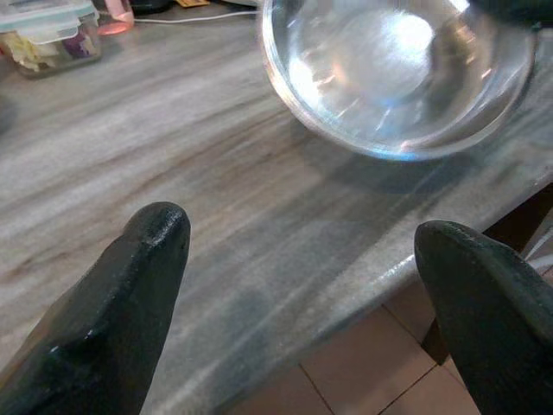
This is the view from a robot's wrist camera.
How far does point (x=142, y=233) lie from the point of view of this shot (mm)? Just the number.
78
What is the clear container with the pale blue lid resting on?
It is resting on the grey streaked countertop.
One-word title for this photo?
Countertop
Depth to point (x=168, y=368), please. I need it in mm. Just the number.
133
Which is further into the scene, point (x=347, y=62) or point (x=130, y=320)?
point (x=347, y=62)
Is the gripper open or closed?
The gripper is open.
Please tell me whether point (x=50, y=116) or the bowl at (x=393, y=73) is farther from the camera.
point (x=50, y=116)
